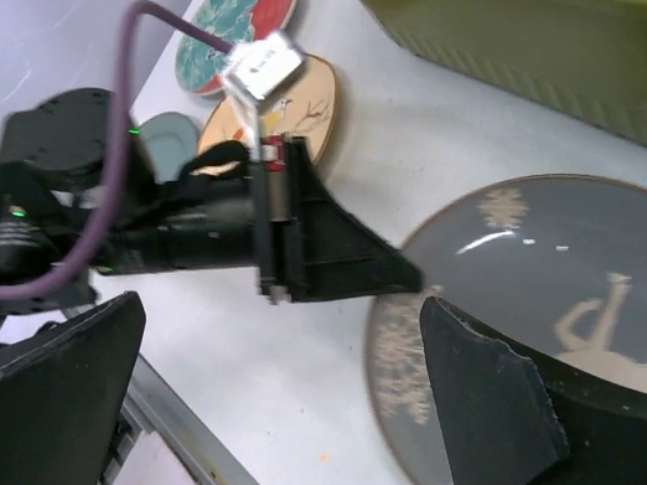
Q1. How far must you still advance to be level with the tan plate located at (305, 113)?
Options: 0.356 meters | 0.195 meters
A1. 0.356 meters

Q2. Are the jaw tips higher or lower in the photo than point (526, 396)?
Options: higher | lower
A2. higher

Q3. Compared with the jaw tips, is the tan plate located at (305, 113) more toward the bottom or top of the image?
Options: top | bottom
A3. top

